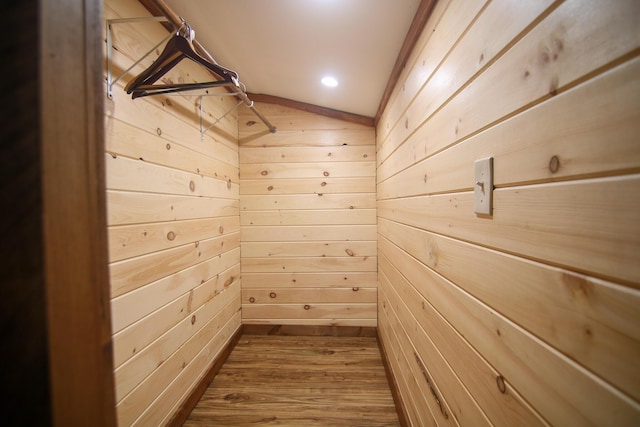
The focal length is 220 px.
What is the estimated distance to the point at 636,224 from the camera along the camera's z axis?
0.28m

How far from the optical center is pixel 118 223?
919 millimetres

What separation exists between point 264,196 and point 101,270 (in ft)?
6.47

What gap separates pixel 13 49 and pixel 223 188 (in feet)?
5.85

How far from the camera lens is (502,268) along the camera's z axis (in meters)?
0.51

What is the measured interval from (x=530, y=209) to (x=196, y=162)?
171cm

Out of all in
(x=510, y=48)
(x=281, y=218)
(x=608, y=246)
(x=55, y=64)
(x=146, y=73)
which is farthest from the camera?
(x=281, y=218)

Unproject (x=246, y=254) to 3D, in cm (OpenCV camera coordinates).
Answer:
(-76, 43, 227)

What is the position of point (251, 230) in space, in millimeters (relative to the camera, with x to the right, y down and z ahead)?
(-712, 177, 2270)

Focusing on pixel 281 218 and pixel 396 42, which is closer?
pixel 396 42

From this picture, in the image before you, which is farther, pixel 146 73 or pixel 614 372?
pixel 146 73

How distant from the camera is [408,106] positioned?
46.4 inches

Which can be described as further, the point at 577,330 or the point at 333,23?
the point at 333,23

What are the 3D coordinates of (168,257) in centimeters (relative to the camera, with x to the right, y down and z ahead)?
(-85, 25, 122)

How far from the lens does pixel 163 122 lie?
3.98ft

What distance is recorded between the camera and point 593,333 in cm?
32

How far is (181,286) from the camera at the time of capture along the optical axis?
1.34 m

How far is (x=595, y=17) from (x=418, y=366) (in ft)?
4.13

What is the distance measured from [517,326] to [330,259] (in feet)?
6.00

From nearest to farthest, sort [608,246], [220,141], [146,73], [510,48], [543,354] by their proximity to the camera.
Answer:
[608,246], [543,354], [510,48], [146,73], [220,141]

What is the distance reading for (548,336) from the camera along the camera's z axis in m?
0.40

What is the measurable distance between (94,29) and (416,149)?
110 centimetres

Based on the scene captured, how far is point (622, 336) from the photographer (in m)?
0.29
